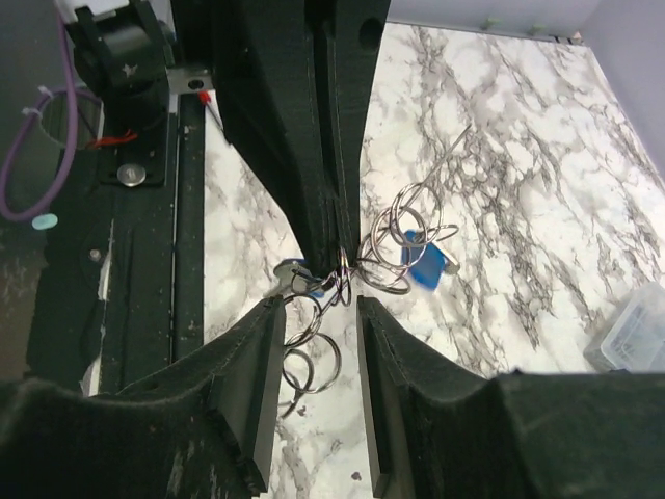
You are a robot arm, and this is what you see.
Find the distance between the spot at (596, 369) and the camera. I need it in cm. Somewhere near 48.2 cm.
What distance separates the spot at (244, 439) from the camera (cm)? The depth is 9.1 cm.
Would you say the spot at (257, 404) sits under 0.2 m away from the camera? Yes
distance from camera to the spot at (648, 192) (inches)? Its depth is about 25.1 in.
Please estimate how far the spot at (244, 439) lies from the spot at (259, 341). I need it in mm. About 25 mm, straight-line.
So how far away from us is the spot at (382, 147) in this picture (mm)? Roughly 559 mm.
